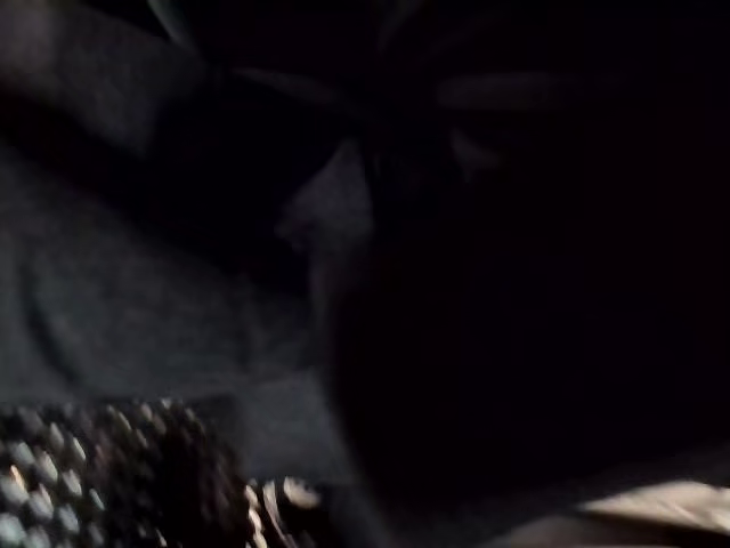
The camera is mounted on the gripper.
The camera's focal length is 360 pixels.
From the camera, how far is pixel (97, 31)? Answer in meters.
About 0.054 m
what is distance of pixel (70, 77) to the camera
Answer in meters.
About 0.053 m
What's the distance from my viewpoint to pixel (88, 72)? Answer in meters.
About 0.055 m
